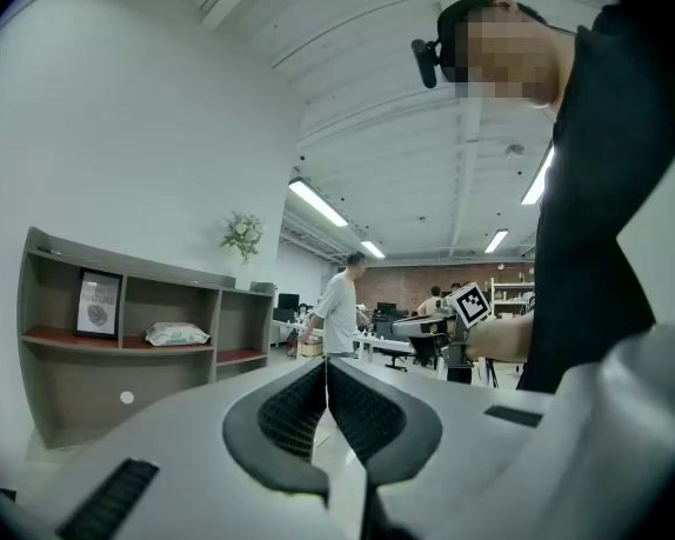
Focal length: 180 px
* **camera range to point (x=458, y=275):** 15.3 feet
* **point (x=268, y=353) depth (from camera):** 2.4 feet
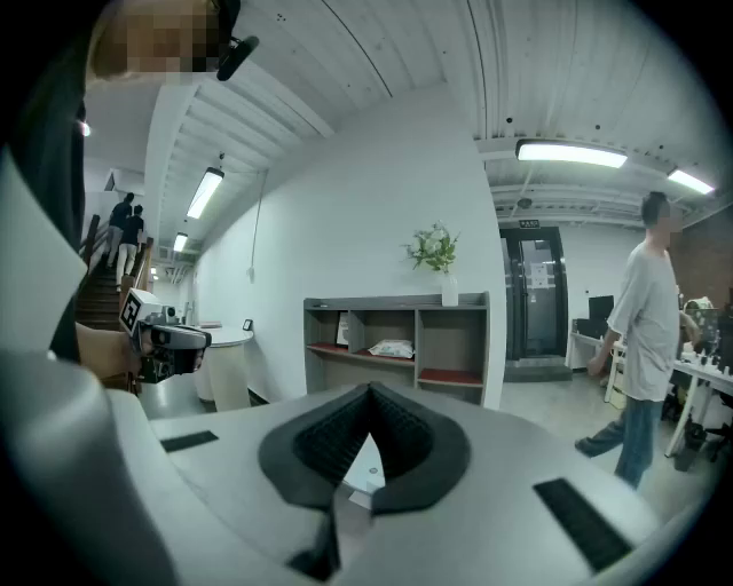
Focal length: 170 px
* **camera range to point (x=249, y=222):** 5.5 feet
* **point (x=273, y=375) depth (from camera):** 4.2 feet
